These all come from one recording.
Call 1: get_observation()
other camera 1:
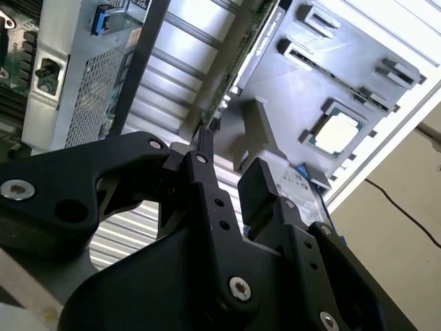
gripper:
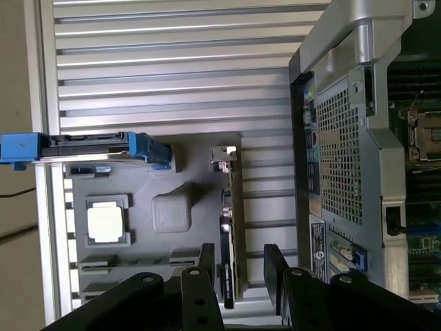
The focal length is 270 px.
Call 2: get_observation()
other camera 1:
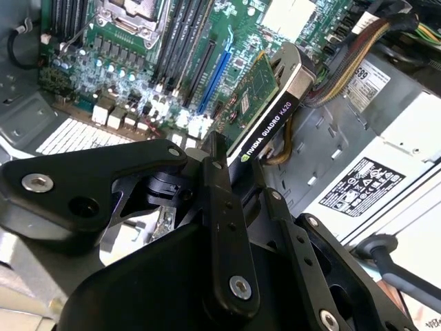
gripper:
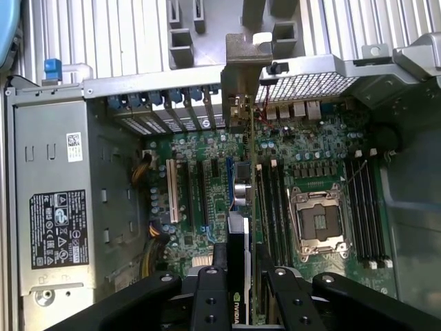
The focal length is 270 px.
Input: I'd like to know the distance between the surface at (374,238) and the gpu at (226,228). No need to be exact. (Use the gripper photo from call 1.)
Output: About 133 mm.
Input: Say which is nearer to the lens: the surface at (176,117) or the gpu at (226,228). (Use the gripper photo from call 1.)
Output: The gpu at (226,228).
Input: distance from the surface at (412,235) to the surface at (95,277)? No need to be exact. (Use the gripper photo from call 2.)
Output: About 349 mm.
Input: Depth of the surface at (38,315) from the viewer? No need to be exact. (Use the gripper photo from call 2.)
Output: About 229 mm.
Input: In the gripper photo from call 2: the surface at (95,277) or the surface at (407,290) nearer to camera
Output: The surface at (95,277).
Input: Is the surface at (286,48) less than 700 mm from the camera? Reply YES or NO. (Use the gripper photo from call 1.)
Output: YES.
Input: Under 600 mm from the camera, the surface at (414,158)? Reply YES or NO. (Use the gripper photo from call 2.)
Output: YES.
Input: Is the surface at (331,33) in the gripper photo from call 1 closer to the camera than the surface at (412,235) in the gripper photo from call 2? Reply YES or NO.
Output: YES.
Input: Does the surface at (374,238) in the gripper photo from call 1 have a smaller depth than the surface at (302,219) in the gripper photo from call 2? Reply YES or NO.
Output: YES.
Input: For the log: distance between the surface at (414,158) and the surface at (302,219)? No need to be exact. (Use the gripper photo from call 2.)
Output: About 151 mm.
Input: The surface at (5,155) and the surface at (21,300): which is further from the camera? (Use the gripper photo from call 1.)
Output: The surface at (21,300).
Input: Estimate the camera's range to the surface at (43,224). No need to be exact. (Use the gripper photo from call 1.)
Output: About 352 mm.
